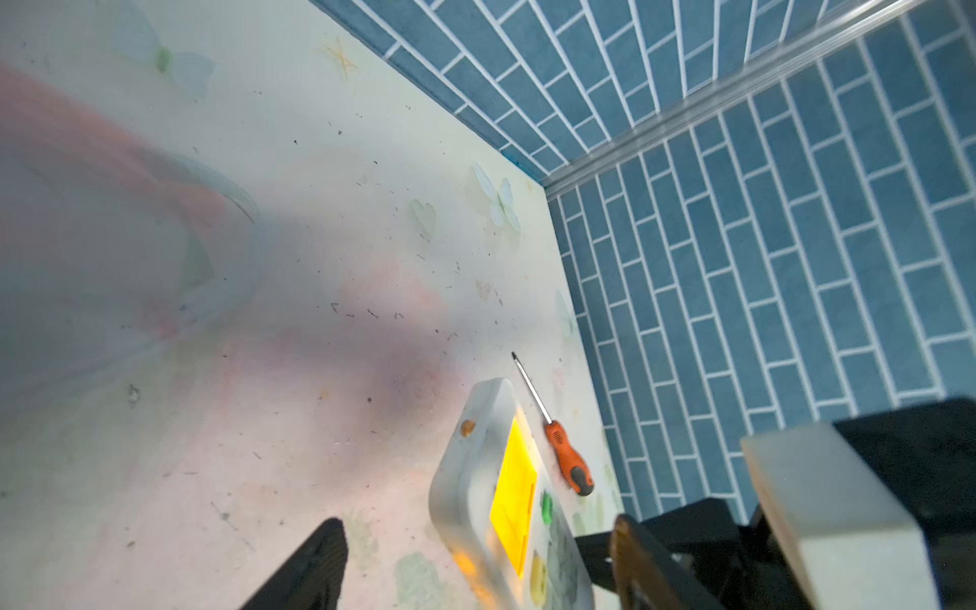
**gripper pushed 40 centimetres where it points... still short of the screwdriver?**
No.

**Tell me the sideways offset of the screwdriver relative to the end effector. [cm] Digits only. Positive means right.**
+13.1

